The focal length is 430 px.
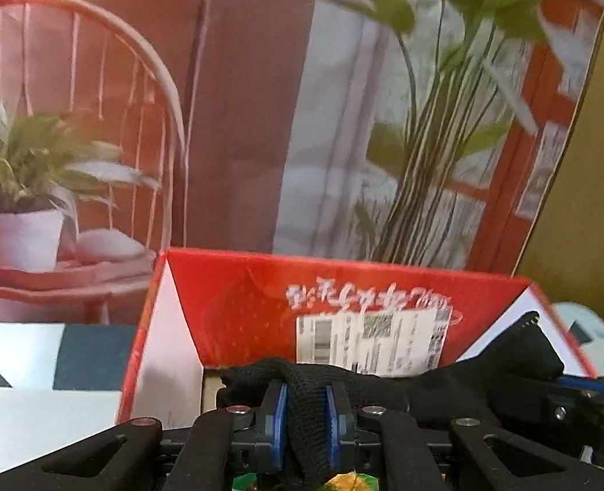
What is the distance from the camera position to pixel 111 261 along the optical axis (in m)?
0.50

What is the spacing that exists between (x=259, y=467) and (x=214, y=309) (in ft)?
0.77

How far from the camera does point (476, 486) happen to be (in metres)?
0.07

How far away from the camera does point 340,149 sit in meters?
0.48

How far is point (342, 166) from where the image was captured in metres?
0.49

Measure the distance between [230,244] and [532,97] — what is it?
0.43 m

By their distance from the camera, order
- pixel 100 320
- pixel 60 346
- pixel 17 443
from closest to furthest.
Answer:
pixel 17 443 → pixel 60 346 → pixel 100 320

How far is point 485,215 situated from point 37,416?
1.898ft

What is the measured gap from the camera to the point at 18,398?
293 millimetres

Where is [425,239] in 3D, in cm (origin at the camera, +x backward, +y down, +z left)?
(-56.6, -1.0, -16.6)

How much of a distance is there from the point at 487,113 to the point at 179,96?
0.36 meters

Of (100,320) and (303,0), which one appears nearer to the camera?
(303,0)

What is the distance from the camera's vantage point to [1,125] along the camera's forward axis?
0.37 metres

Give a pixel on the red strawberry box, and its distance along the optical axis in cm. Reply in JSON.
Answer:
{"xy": [428, 297], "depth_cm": 32.9}

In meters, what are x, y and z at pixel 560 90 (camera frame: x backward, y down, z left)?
(-0.476, -0.216, -0.344)

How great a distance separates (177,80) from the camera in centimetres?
39.9

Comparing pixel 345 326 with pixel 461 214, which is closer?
pixel 345 326

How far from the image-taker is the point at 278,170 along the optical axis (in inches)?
18.98
